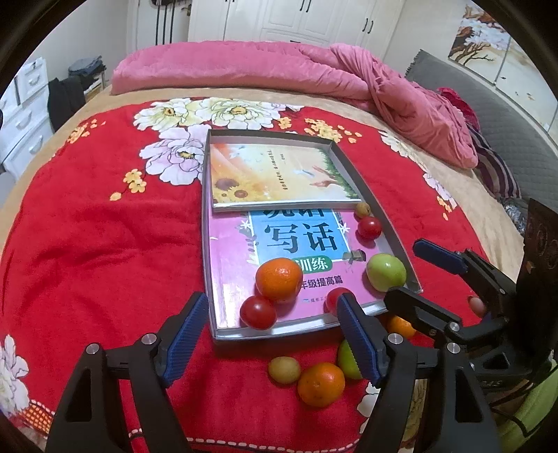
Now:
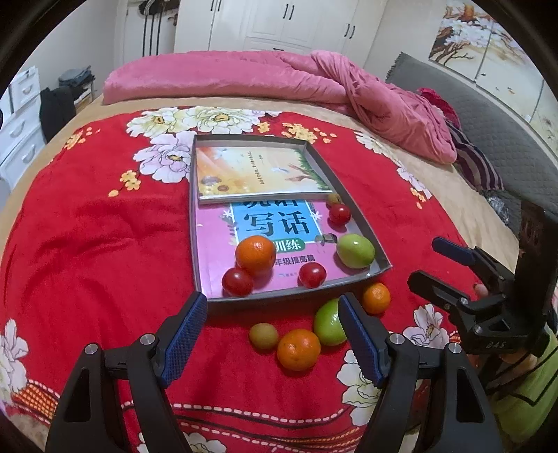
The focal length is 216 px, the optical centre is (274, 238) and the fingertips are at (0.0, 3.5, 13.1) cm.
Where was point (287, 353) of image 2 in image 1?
[310, 391]
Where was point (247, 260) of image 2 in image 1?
[269, 288]
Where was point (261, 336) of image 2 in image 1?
[281, 370]
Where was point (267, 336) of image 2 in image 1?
[287, 370]
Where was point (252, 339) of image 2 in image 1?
[271, 373]
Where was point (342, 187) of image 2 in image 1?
[371, 195]
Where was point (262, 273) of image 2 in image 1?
[286, 301]
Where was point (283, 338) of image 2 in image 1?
[305, 373]
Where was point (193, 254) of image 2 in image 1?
[205, 273]
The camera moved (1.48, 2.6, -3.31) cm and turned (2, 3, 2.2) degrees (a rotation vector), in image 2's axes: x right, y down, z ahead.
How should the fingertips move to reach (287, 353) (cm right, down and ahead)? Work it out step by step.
Same point in image 1: (310, 391)
Lens distortion: too large to triangulate
Depth by eye ~ 17.2 cm
Right of the camera ~ 1.1 cm
Down from the camera ~ 10.2 cm
Offset = (right, down, depth) - fingertips = (1.1, 10.2, 17.2) - (0.0, 3.5, 13.1) = (1.1, 6.7, 4.1) cm
Between the fingers? no
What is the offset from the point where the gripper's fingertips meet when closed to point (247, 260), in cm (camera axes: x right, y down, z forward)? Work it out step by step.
Same point in image 1: (269, 288)
Lens distortion: small
Without the rotation = (269, 288) rotated by (-2, -3, -2.2) degrees = (260, 297)
Disparity in y = 297 - 260 = 37 px
Pixels from centre = 297 - 238 = 59 px
Depth = (focal length * move down - pixels from centre * move ahead) / disparity = (216 * 2.6 - 59 * (-3.31)) / 37 = (561.6 - (-195.29)) / 37 = 756.89 / 37 = 20.5 cm
Right of the camera = (x - centre x) * depth / focal length = (247 - 274) * 20.5 / 216 = -2.6 cm
Down from the camera = (y - centre y) * depth / focal length = (260 - 238) * 20.5 / 216 = 2.1 cm
Offset = (right, down, depth) - fingertips = (-2.6, 2.1, 20.5) - (0.0, 3.5, 13.1) = (-2.6, -1.4, 7.4) cm
Between the fingers? no
